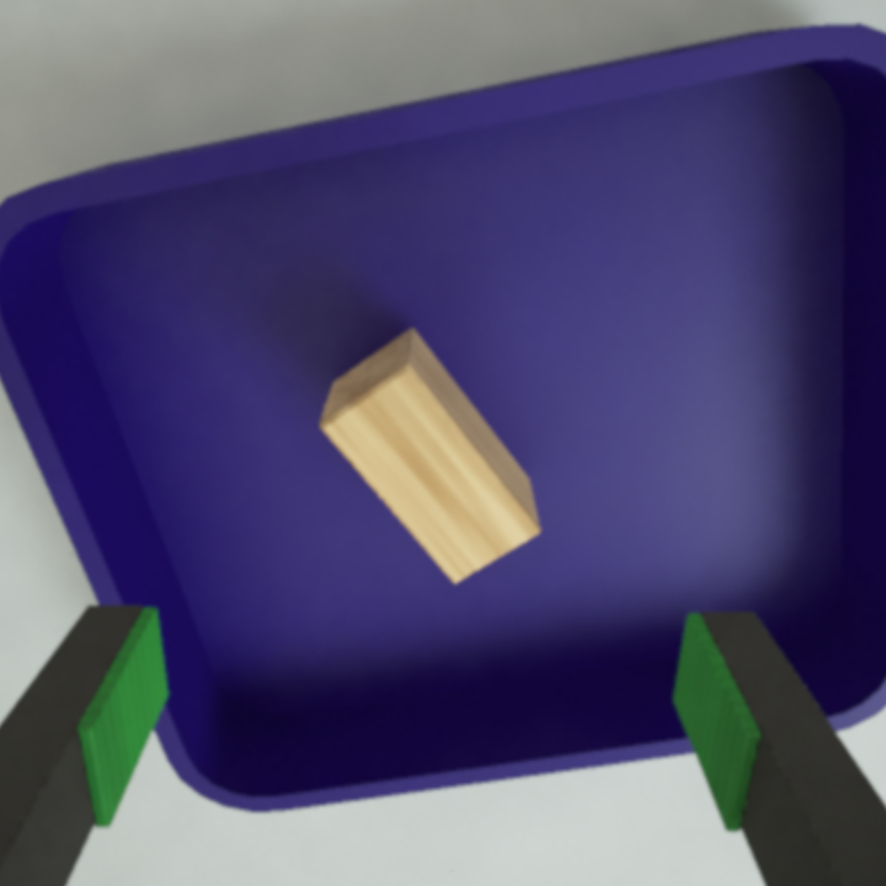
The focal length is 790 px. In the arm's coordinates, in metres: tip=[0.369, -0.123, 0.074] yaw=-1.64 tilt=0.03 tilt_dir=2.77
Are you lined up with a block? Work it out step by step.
Block: at (430, 457)
Spot straight below the gripper: (426, 518)
Error right in the picture ≈ 0.001 m
Error up in the picture ≈ 0.016 m
Picture right, in the arm's axes = (cos(yaw), sin(yaw)) = (cos(-1.64), sin(-1.64)) = (-0.069, -0.998)
Picture up, in the arm's axes = (-sin(yaw), cos(yaw)) = (0.998, -0.069)
Move = error right × picture right + error up × picture up = 0.001 × (-0.069, -0.998) + 0.016 × (0.998, -0.069) = (0.016, -0.002) m
Target = tip + move = (0.369, -0.123) + (0.016, -0.002) = (0.385, -0.125) m
Length of the move = √(0.016² + (-0.002)²) = 0.016 m
Lined up (within 0.02 m)? 0.016 < 0.02, so yes
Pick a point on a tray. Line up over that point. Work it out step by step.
Tray: at (592, 334)
Spot straight below the gripper: (426, 518)
Error right in the picture ≈ 0.040 m
Error up in the picture ≈ 0.037 m
Picture right, in the arm's axes = (cos(yaw), sin(yaw)) = (cos(-1.64), sin(-1.64)) = (-0.069, -0.998)
Picture up, in the arm's axes = (-sin(yaw), cos(yaw)) = (0.998, -0.069)
Move = error right × picture right + error up × picture up = 0.040 × (-0.069, -0.998) + 0.037 × (0.998, -0.069) = (0.034, -0.042) m
Target = tip + move = (0.369, -0.123) + (0.034, -0.042) = (0.403, -0.165) m
Length of the move = √(0.034² + (-0.042)²) = 0.054 m
Lined up to begin with (within 0.02 m)? 0.054 ≥ 0.02, so no
